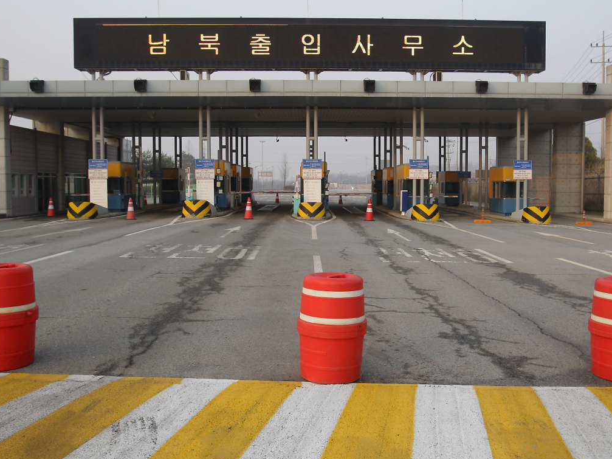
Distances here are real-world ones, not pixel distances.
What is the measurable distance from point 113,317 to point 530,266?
8788mm

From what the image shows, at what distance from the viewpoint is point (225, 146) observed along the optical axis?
44.7 m

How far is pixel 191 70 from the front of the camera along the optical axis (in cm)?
2856

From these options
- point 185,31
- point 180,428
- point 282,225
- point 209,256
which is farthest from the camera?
point 185,31

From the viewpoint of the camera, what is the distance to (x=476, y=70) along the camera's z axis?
93.2 ft

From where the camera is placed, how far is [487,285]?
9835 millimetres

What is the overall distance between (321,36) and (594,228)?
1556 centimetres

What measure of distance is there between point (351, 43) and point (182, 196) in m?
25.0

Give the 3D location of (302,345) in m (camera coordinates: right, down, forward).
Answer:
(-0.03, 1.03, 4.94)

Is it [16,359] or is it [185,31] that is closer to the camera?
[16,359]

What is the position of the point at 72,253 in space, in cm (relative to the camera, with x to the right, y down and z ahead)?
(-554, 58, 1330)

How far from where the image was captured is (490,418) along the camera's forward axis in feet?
13.6

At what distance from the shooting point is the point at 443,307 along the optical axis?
8.13 meters

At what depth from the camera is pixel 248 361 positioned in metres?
5.62

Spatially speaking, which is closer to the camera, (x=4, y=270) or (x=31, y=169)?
(x=4, y=270)

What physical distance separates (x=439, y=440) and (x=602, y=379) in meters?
2.20

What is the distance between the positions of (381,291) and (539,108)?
23.5 metres

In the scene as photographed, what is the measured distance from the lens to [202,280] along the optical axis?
10.1m

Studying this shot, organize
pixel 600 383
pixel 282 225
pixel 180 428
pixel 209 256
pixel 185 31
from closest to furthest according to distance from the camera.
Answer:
pixel 180 428
pixel 600 383
pixel 209 256
pixel 282 225
pixel 185 31

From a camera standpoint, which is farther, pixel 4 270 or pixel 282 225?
pixel 282 225

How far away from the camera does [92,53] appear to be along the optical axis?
28.3m

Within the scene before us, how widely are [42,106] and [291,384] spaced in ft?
93.6

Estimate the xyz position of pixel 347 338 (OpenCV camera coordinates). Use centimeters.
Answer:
(35, 93, 477)
